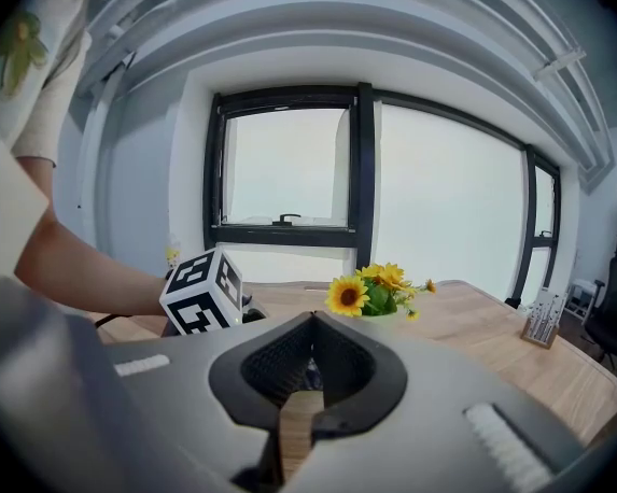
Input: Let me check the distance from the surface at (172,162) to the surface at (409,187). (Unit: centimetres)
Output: 124.6 cm
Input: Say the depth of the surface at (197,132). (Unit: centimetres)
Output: 66.6 cm
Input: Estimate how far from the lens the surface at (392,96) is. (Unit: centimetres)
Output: 63.7 cm
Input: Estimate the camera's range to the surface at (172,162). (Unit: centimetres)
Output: 56.6 cm
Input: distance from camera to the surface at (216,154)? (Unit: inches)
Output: 31.5 in
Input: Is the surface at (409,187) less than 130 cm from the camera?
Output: yep
